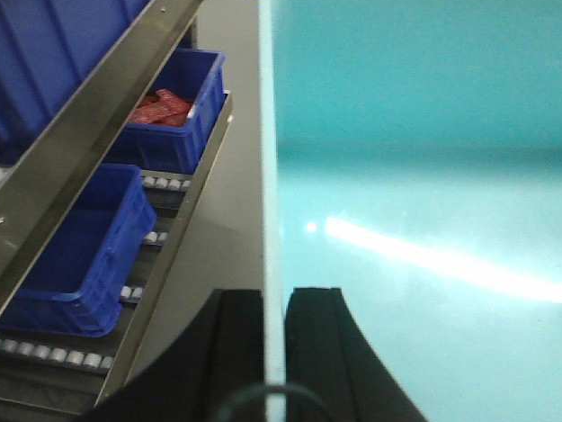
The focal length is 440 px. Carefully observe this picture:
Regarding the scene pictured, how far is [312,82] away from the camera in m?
0.236

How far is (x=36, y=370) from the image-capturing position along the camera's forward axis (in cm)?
92.1

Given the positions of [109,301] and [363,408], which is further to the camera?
[109,301]

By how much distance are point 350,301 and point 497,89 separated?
0.133m

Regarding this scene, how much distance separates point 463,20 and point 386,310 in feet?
0.485

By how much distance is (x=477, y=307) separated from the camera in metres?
0.216

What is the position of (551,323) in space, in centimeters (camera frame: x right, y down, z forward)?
(12.8, 5.3, 21.9)

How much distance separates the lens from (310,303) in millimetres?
104

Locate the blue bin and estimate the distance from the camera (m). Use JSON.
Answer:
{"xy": [423, 129], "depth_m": 0.233}

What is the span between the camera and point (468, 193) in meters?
0.226

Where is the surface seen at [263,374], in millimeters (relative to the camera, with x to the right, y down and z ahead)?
(-3, 30, 84)

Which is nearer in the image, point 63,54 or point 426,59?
point 426,59

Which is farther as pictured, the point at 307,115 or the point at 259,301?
the point at 307,115

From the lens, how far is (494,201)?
227 mm

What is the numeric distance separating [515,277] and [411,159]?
0.245ft

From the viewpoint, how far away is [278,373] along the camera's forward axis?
0.084 meters

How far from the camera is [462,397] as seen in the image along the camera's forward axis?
0.195 m
